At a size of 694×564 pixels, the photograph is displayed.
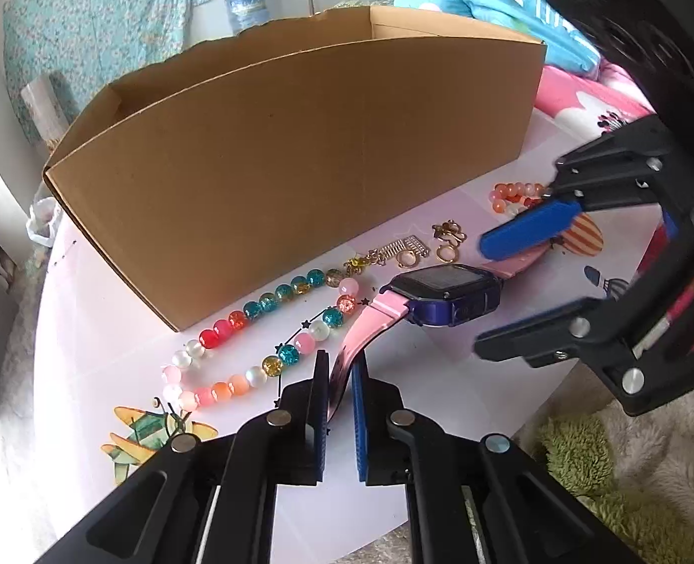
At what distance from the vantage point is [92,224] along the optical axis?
8.6 centimetres

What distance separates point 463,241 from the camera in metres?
0.19

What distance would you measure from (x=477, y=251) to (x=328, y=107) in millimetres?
124

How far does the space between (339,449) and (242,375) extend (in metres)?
0.06

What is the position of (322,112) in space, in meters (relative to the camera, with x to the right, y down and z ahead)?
(-0.010, -0.072, 0.117)

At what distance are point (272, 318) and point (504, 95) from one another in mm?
221

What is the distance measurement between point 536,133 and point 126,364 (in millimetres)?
430

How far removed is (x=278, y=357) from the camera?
0.14 meters

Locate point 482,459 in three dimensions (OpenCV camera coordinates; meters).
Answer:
(0.034, 0.044, 0.061)

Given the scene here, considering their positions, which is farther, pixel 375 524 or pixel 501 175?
pixel 501 175

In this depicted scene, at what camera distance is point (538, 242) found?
0.436ft

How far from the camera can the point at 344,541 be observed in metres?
0.09

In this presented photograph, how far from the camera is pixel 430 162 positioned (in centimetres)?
18.2

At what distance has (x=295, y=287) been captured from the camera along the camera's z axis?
0.546ft

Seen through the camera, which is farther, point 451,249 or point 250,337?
point 451,249

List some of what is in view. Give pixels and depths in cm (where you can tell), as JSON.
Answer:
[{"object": "watch", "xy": [448, 294]}, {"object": "large open cardboard box", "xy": [288, 165], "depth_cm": 12.7}, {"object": "orange bead bracelet", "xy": [513, 196]}, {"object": "multicolour bead necklace", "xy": [258, 336]}, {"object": "table", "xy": [104, 316], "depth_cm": 16.4}]

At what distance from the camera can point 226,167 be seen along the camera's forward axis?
0.11 m

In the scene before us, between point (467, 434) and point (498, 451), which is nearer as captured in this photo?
point (498, 451)
